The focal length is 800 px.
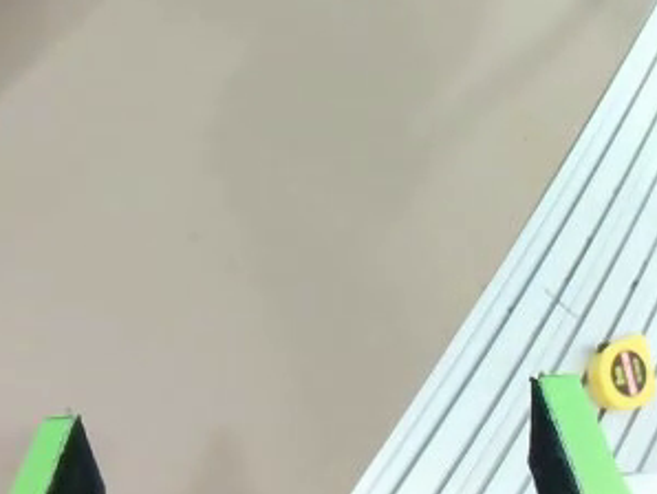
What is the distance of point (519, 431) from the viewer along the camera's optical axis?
0.617 m

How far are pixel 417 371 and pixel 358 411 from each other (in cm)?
4.3

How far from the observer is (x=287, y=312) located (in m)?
0.435

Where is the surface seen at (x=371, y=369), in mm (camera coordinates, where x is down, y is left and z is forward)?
(68, -24, 442)

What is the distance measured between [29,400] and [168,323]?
0.083 meters

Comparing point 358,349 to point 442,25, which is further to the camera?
point 442,25

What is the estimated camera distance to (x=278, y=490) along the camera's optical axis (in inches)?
16.13

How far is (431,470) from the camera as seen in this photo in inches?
23.12

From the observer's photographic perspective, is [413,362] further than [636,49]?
No

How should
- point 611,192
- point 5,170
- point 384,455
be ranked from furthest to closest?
point 611,192
point 384,455
point 5,170

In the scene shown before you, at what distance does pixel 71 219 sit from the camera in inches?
16.01

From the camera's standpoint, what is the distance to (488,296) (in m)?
0.638

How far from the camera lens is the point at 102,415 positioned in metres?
0.389

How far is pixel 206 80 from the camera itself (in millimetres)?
450

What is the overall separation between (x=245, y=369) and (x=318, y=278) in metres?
0.066

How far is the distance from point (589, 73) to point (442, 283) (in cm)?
20.5

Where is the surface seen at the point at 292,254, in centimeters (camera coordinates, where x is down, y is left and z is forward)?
(0.4, 2.0, 44.3)
